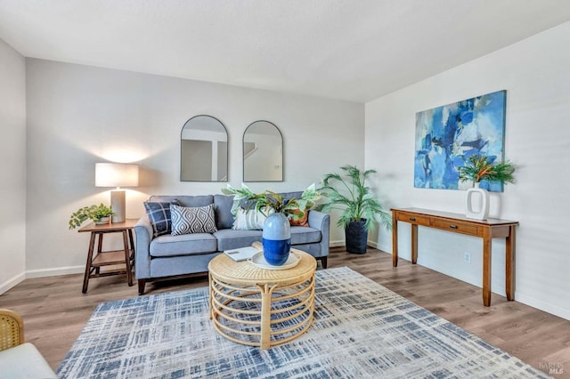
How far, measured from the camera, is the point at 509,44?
260cm

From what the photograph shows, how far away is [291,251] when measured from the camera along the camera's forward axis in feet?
7.73

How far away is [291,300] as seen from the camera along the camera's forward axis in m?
2.45

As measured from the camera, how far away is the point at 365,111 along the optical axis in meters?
4.65

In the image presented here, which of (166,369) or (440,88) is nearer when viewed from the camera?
(166,369)

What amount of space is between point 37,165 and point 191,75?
6.46 feet

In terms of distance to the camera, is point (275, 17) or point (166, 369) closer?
point (166, 369)

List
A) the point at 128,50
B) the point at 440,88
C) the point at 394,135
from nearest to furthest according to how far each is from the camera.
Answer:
the point at 128,50 → the point at 440,88 → the point at 394,135

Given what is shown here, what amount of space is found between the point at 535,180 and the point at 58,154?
480 centimetres

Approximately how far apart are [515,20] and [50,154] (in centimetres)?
463

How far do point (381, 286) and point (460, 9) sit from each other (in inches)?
96.6

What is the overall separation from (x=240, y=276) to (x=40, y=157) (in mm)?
2860

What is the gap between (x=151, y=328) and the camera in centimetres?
198

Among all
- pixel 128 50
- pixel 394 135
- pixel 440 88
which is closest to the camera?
pixel 128 50

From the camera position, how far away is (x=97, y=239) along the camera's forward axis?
3.26m

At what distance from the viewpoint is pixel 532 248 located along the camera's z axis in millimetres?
2447

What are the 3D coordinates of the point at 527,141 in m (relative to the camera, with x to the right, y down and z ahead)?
(2.18, -0.44, 2.48)

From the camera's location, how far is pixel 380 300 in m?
2.44

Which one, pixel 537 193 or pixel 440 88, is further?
pixel 440 88

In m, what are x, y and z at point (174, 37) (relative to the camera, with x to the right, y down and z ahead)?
(-1.01, -1.38, 2.51)

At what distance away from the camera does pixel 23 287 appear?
108 inches

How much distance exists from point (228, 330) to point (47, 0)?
268 centimetres

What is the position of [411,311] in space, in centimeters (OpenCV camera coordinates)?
(103, 99, 224)
